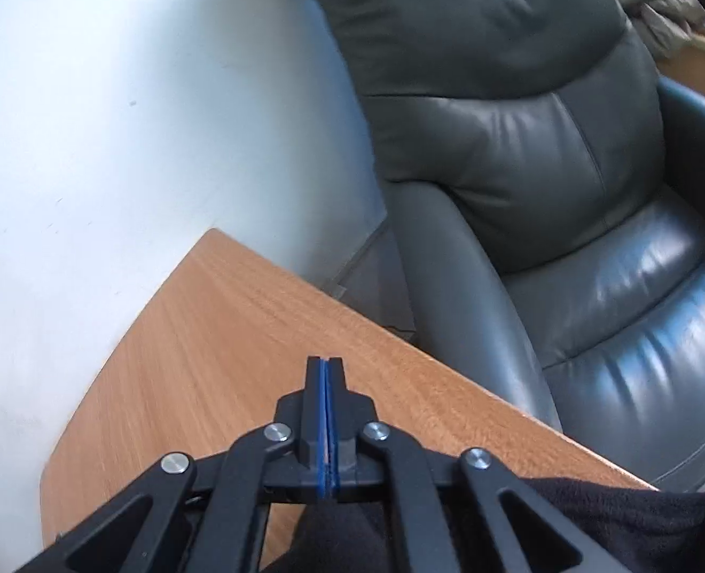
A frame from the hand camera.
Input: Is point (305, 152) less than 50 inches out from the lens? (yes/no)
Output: yes
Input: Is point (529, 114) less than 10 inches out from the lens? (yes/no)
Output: no
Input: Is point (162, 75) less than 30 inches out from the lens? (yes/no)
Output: yes
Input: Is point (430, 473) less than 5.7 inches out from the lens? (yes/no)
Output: yes
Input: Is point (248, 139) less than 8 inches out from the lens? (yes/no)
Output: no
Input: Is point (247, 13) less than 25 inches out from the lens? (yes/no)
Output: yes
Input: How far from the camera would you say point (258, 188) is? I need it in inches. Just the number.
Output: 19.9
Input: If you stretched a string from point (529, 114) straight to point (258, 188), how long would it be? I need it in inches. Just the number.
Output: 17.1
